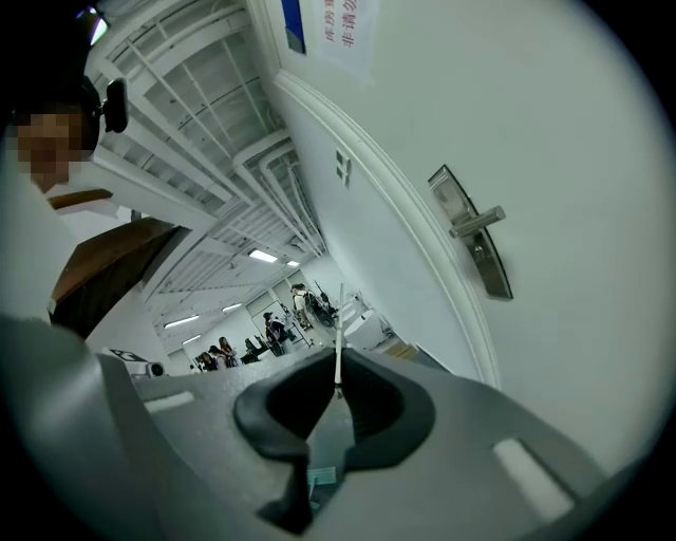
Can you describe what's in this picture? A fisheye view from a grey gripper shows a pale door with a metal handle on the right, and a large white room with people in the background.
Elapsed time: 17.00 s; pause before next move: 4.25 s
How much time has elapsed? The elapsed time is 17.00 s.
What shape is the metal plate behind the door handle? A long, narrow rectangle
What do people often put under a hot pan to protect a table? A trivet
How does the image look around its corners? Dark, with a black fisheye border
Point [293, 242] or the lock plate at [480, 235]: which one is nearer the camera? The lock plate at [480, 235]
